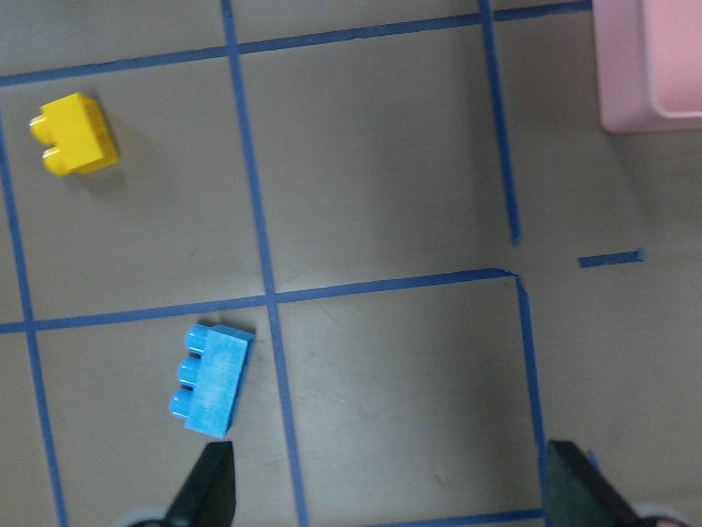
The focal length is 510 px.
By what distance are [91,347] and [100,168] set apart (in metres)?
0.17

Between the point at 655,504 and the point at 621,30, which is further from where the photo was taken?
the point at 655,504

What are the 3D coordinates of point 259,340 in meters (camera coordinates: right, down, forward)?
(-0.091, 0.073, 0.492)

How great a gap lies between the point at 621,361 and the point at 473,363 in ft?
0.46

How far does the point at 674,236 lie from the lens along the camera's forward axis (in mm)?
480

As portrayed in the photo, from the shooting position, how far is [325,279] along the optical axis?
0.49m

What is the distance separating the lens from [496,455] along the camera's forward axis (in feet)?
1.62

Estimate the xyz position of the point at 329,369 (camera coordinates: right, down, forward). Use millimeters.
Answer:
(-23, 100, 492)

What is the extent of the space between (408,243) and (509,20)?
227 millimetres

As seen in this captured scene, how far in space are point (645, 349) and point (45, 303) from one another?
22.84 inches

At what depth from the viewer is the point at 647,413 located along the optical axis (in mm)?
488

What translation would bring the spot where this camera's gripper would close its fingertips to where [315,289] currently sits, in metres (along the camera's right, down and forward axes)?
(-0.049, -0.035, 0.328)

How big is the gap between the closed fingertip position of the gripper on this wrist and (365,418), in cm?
34.5

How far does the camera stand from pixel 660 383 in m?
0.49

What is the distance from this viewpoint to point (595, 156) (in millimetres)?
477

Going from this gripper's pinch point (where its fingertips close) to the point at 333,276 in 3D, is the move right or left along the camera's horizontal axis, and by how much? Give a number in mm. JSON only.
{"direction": "left", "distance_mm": 32}

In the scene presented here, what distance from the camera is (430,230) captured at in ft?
1.59

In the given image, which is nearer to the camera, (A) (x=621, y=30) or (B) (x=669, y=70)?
(A) (x=621, y=30)

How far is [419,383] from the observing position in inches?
19.32

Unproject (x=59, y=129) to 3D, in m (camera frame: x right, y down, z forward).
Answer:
(-0.263, -0.122, 0.454)

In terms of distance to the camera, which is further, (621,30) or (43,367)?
(43,367)

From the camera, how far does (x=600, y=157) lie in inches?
18.80

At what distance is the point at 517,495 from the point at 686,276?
0.27 metres

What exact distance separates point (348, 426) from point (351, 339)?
85 mm

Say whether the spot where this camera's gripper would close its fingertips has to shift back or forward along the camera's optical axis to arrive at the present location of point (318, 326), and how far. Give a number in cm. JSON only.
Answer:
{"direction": "forward", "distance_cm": 33.0}
